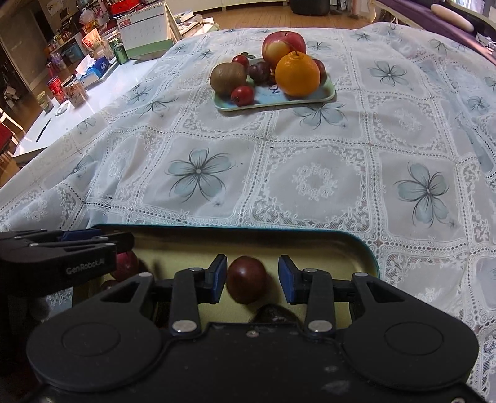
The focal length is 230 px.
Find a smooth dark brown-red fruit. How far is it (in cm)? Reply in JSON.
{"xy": [246, 284], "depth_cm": 17.6}
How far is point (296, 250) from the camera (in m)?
0.204
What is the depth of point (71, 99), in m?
0.672
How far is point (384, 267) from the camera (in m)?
0.182
